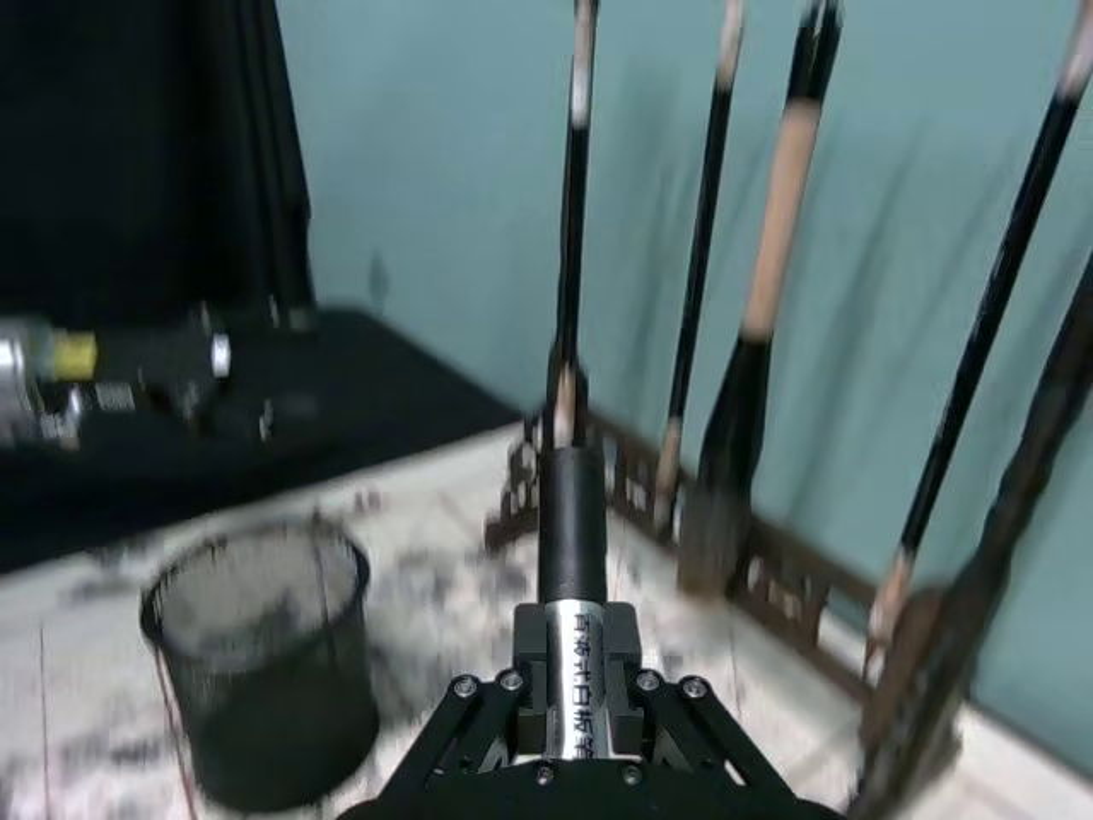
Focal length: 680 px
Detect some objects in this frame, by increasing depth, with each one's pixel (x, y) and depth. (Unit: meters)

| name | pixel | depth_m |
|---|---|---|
| calligraphy brush | [1032, 195] | 0.189 |
| calligraphy brush | [731, 33] | 0.254 |
| calligraphy brush | [714, 515] | 0.298 |
| dark wooden brush rack | [788, 586] | 0.305 |
| black mesh pen holder | [258, 634] | 0.354 |
| calligraphy brush | [567, 386] | 0.390 |

